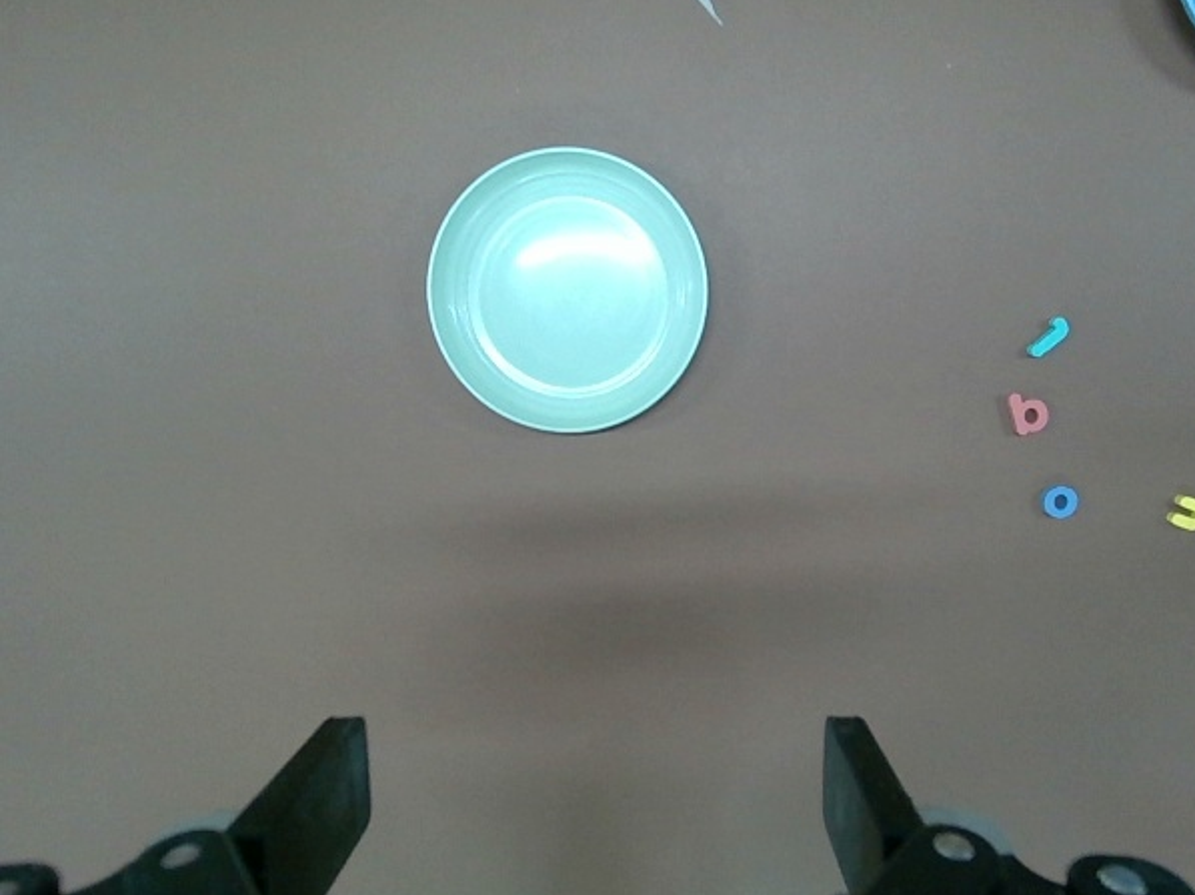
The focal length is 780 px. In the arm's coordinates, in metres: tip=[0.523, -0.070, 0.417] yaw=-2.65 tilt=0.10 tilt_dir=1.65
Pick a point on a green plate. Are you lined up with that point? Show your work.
Green plate: pixel (565, 291)
Where the gripper would land: (654, 425)
Gap right in the image ≈ -0.063 m
Gap up in the image ≈ 0.099 m
Image right, in the arm's axes = (cos(yaw), sin(yaw)) = (cos(-2.65), sin(-2.65)) = (-0.882, -0.472)
Image up, in the arm's axes = (-sin(yaw), cos(yaw)) = (0.472, -0.882)
Move = gap right × image right + gap up × image up = -0.063 × (-0.882, -0.472) + 0.099 × (0.472, -0.882) = (0.102, -0.058) m
Goal = tip + move = (0.523, -0.070) + (0.102, -0.058) = (0.625, -0.128) m
Length of the move = √(0.102² + (-0.058)²) = 0.117 m
Lined up (within 0.02 m)? 0.117 ≥ 0.02, so no
